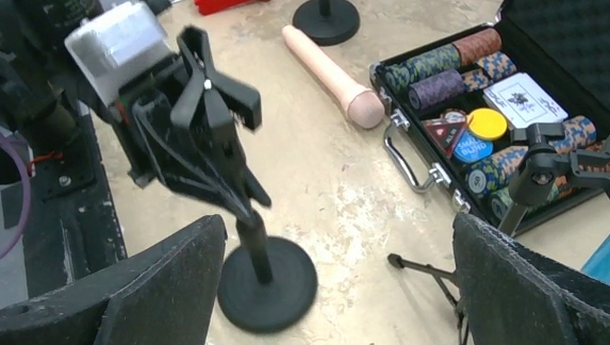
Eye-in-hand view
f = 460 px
Query: Depth to the spot at pixel (302,305), please. Answer in a sentence.
Result: The depth of the spot at pixel (302,305) is 49.1cm.
Query: Is the spot at pixel (466,115) farther from the camera than the spot at pixel (297,266)? (yes/no)
Result: yes
Query: Am I right that the spot at pixel (183,181) is closer to the camera than the spot at pixel (415,113), or not? (yes/no)
Result: yes
Query: How far into the scene is the spot at pixel (526,88), counting from the camera? Answer in a sentence.
Result: From the viewpoint of this photo, the spot at pixel (526,88) is 59.4cm away.
Query: What is the distance between the camera and the spot at pixel (6,62)? Answer in a sentence.
Result: In camera coordinates, the spot at pixel (6,62) has a depth of 36.7cm.
